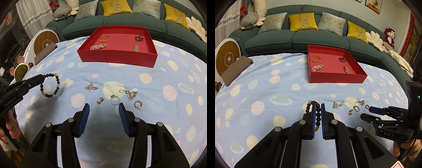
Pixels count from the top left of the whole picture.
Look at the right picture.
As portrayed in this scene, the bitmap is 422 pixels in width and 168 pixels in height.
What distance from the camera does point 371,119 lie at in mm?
136

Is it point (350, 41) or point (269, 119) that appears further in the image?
point (350, 41)

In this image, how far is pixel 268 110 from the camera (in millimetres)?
184

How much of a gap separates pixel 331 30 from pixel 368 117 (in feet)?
4.228

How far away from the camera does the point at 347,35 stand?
3.565 ft

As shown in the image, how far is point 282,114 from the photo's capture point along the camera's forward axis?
187 millimetres

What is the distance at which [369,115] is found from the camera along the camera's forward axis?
149 mm

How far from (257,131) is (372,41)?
1.789 metres

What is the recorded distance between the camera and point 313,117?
0.090 metres

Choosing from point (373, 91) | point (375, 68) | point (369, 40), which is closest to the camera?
point (373, 91)

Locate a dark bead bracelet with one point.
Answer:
(318,117)

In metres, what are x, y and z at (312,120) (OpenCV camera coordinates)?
(-0.007, 0.037, 0.083)

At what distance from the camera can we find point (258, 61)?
1.011 ft

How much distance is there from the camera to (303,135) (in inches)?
2.52

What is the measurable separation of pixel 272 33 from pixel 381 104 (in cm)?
125.0

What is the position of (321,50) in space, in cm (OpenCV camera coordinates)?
(1.6, -20.7, 42.4)

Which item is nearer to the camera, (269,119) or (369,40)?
(269,119)

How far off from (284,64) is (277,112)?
22.2 cm

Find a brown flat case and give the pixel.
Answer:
[235,70]
